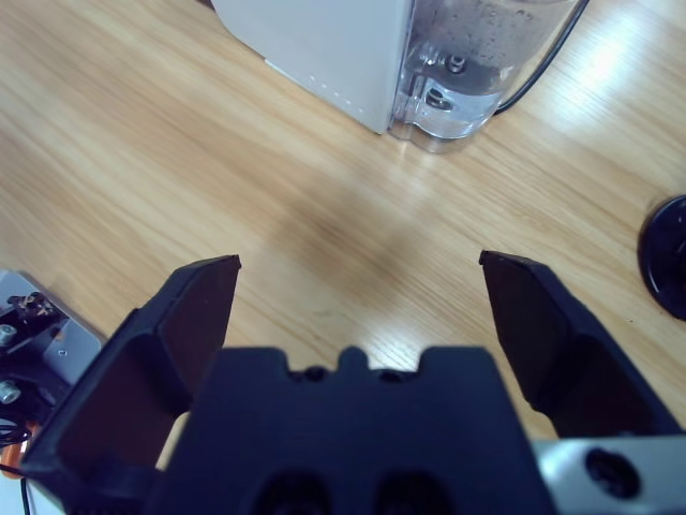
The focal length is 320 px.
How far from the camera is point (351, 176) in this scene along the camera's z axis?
0.886ft

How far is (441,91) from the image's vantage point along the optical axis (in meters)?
0.204

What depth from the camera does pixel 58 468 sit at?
0.153ft

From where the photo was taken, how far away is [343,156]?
0.272m

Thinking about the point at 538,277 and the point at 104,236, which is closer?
the point at 538,277

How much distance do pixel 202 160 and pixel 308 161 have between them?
0.298ft

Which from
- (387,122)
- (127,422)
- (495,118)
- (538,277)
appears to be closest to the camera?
(127,422)

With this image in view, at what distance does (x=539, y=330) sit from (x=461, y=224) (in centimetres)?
19.3

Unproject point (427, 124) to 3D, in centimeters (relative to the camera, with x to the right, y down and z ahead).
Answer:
(5.7, -11.2, 24.1)

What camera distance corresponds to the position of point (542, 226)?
265 mm

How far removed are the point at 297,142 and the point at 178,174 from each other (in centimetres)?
10.5

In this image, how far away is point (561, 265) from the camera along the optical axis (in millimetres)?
261

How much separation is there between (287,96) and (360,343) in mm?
222

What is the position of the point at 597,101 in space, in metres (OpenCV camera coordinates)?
(0.217, -0.151, 0.276)

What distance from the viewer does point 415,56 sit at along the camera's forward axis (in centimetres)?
18.8

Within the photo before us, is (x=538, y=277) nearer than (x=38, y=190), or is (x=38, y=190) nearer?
(x=538, y=277)

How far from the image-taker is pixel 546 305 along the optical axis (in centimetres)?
8.3

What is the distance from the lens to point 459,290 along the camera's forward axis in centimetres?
26.0

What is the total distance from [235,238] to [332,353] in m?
0.124

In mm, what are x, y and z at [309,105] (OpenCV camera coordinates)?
(-37, -146, 277)

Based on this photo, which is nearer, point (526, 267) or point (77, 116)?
point (526, 267)

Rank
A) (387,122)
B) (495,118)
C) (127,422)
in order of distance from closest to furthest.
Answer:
(127,422), (387,122), (495,118)

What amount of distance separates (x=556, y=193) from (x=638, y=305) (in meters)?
0.113
